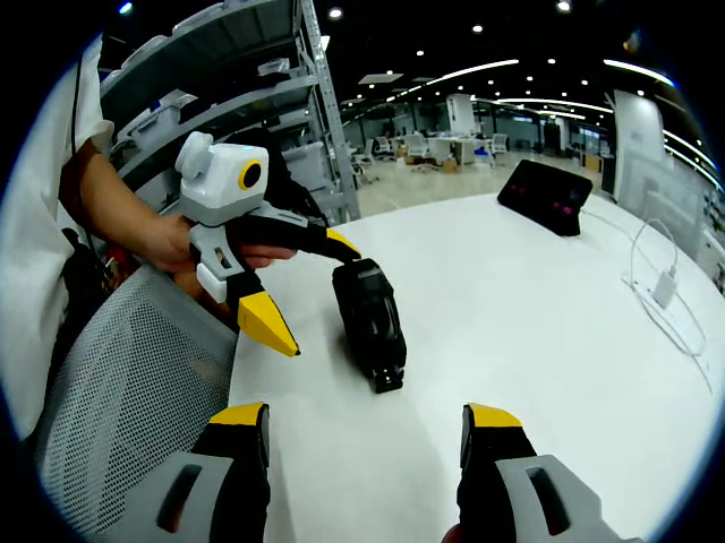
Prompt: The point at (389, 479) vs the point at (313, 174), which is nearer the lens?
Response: The point at (389, 479)

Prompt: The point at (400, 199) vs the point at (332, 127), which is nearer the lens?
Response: The point at (332, 127)

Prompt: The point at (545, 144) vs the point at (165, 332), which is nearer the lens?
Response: The point at (165, 332)

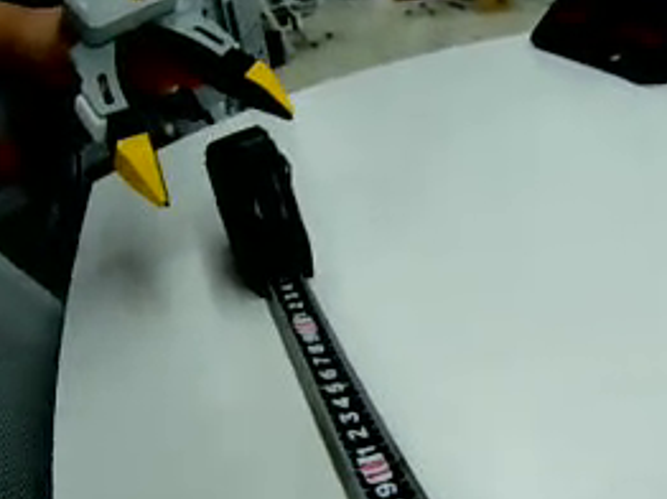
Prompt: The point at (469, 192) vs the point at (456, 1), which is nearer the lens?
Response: The point at (469, 192)

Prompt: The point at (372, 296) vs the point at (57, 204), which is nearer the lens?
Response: The point at (372, 296)

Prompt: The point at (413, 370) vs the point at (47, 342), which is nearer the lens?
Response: The point at (413, 370)

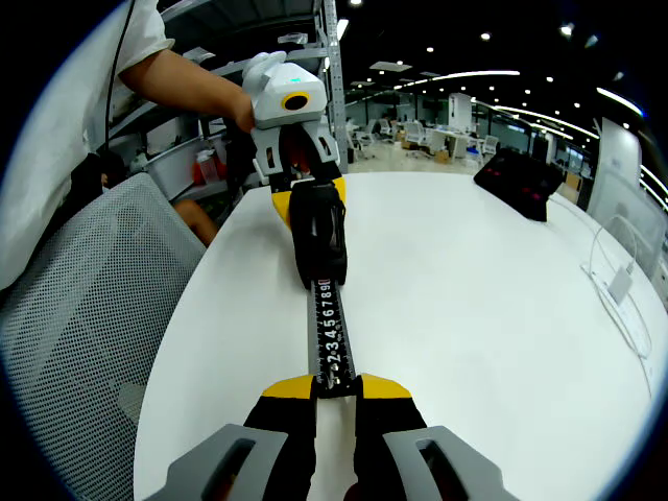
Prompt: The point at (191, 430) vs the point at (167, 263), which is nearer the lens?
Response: The point at (191, 430)

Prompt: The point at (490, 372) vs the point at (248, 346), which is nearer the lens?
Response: The point at (490, 372)

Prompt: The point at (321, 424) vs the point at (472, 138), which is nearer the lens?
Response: The point at (321, 424)

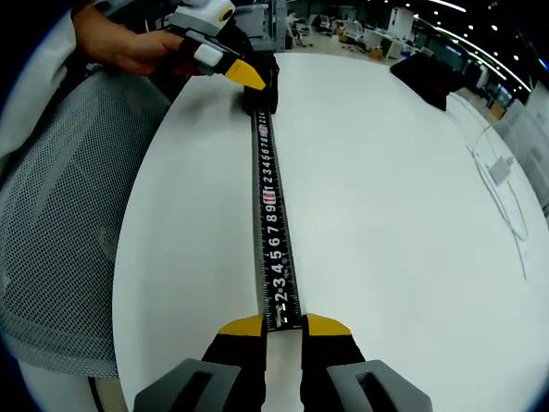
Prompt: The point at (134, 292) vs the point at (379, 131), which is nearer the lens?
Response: The point at (134, 292)

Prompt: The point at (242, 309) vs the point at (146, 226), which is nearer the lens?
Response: The point at (242, 309)

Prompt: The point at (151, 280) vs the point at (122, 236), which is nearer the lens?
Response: The point at (151, 280)

